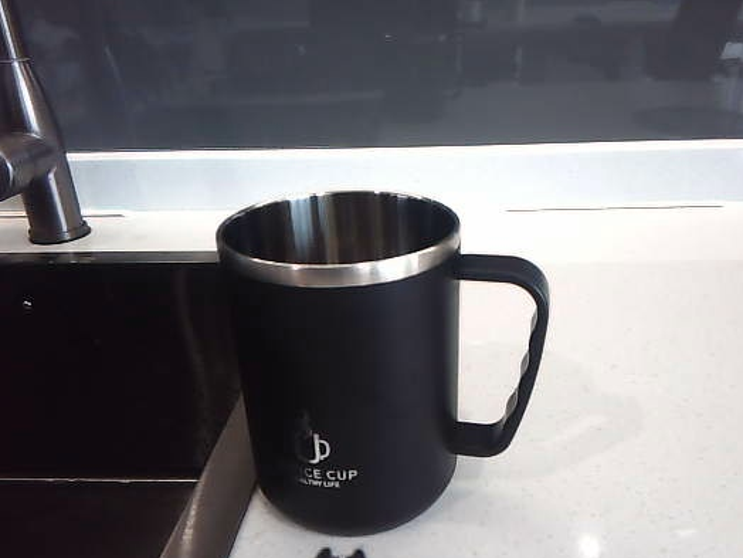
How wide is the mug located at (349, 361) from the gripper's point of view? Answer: About 10.7 centimeters, judging by the image.
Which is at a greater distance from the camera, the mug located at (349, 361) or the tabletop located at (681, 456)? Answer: The tabletop lies farther out.
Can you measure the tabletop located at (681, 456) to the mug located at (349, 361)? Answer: My estimate is 16.2 centimeters.
